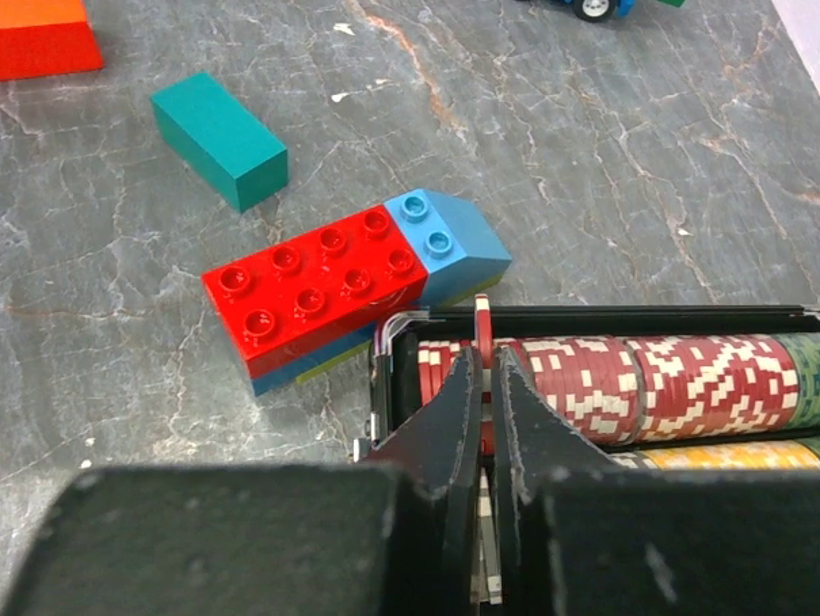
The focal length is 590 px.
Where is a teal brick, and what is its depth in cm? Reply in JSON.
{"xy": [216, 135], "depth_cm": 22.5}
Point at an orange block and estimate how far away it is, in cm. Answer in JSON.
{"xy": [8, 26], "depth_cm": 22.0}
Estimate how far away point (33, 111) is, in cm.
23.4
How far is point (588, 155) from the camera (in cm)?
31.3
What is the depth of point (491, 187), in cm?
28.4
